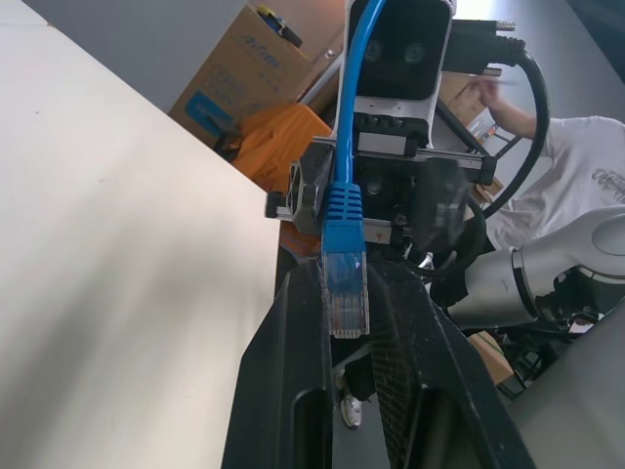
Report the point-to-point distance between the spot at <16, 258> and the spot at <470, 308>. Use millimetres. Answer in JSON. -> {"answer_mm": 330}
I'm trying to tell which is farther from the camera, the spot at <395, 21> or the spot at <16, 258>. Answer in JSON. -> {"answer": "spot at <16, 258>"}
What's farther from the viewpoint: the spot at <470, 308> or the spot at <421, 332>? Answer in JSON. -> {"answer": "spot at <470, 308>"}
What's the depth of the spot at <161, 447> in this frame? Use millimetres. Answer in JSON. -> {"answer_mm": 224}
How far off is the spot at <182, 401> from whoever took this picture? Use millimetres. Answer in JSON. -> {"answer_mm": 256}
